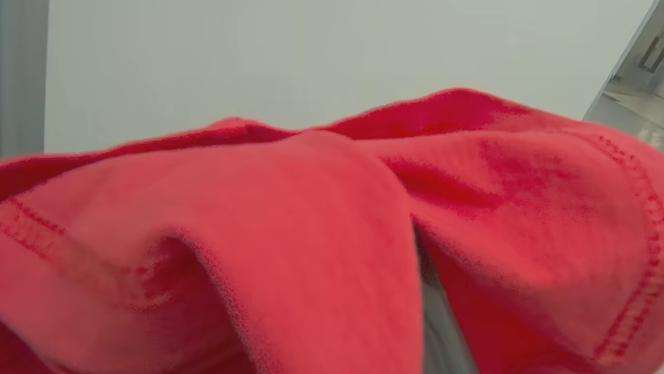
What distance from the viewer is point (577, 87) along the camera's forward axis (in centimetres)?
87.2

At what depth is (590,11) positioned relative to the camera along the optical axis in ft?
2.486

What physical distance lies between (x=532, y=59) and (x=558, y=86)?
0.405ft

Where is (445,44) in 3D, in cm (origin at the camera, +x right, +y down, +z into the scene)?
(15.7, -19.8, 64.6)

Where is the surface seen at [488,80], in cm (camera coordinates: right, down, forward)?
(24.7, -16.9, 72.8)

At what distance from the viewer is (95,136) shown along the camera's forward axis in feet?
1.599

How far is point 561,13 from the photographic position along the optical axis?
2.377ft

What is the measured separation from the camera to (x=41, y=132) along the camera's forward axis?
0.462m

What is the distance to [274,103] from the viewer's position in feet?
1.867

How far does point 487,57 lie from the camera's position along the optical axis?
2.303ft

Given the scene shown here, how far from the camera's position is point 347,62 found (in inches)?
22.98

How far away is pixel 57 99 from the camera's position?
453mm

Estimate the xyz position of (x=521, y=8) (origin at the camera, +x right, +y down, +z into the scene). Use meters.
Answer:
(0.278, -0.262, 0.676)
